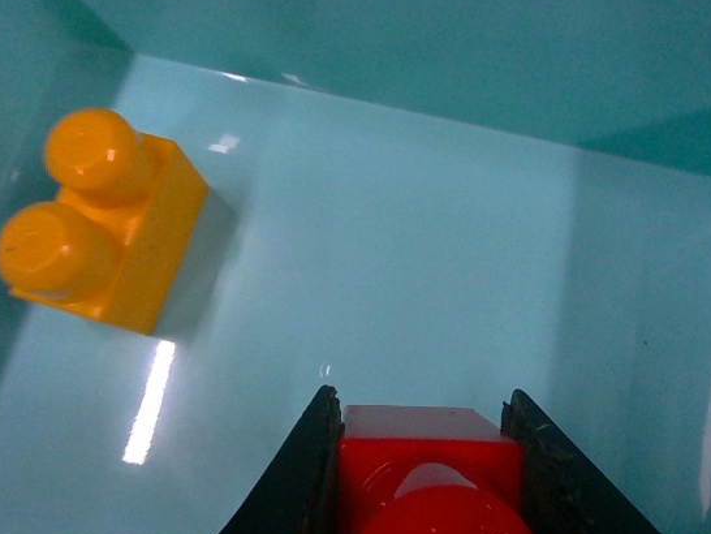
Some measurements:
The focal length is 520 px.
[INFO] direct distance the spot at pixel (41, 296)–the red block @ (432, 500): 0.138 m.
[INFO] direct distance the spot at pixel (474, 235)–the spot at pixel (358, 289): 0.049 m.
[INFO] direct distance the spot at pixel (318, 309)–the spot at pixel (125, 504): 0.095 m.
[INFO] direct distance the spot at pixel (435, 503)–the spot at pixel (126, 35): 0.215 m.
[INFO] the spot at pixel (318, 309) rearward offset from the red block @ (432, 500): 0.131 m.
[INFO] distance camera to the spot at pixel (435, 503): 0.066 m.
[INFO] nearer of the spot at pixel (41, 296) and the spot at pixel (358, 289): The spot at pixel (41, 296).
[INFO] the spot at pixel (126, 35) depth from viewpoint: 0.211 m.
